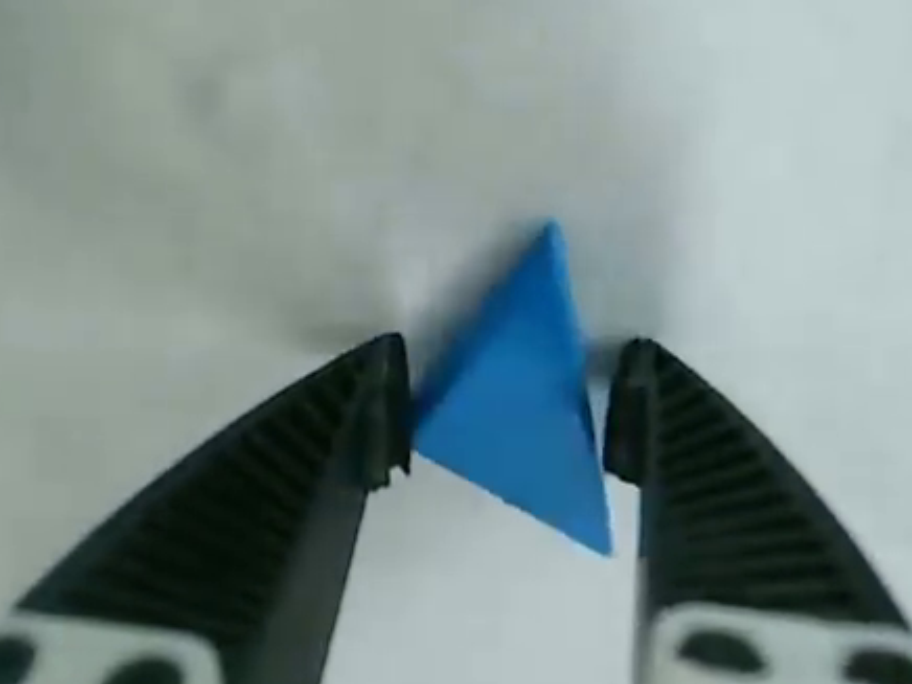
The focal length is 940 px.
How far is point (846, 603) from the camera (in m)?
0.081
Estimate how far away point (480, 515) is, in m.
0.140
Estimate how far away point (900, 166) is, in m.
0.115
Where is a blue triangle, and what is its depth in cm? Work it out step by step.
Location: (521, 444)
Endpoints: (414, 414), (585, 387)
Size in pixels = √((585 − 414)² + (414 − 387)²) = 173 px
Physical size ≈ 2.3 cm
Depth = focal length × physical size ÷ size in pixels = 940 × 2.3 ÷ 173 = 12.5 cm
